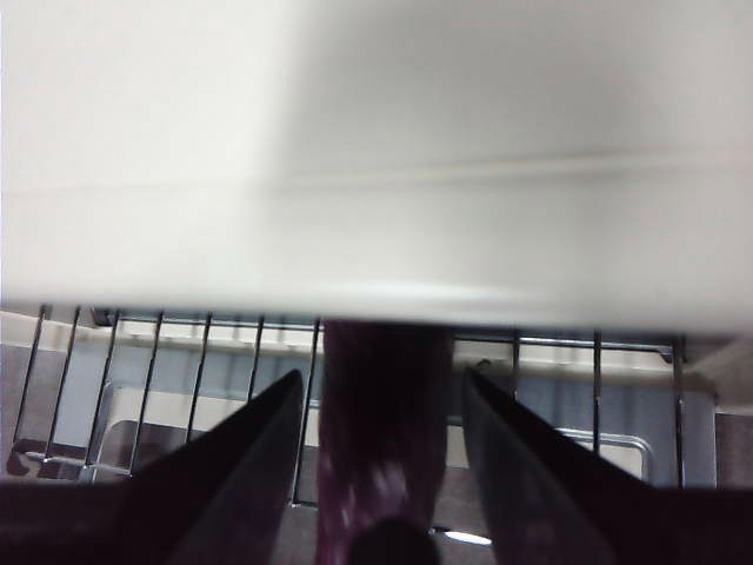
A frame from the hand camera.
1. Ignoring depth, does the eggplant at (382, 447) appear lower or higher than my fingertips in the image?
The eggplant at (382, 447) is lower in the image.
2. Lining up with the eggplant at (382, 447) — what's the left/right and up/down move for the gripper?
0.001 metres left and 0.011 metres down, roughly.
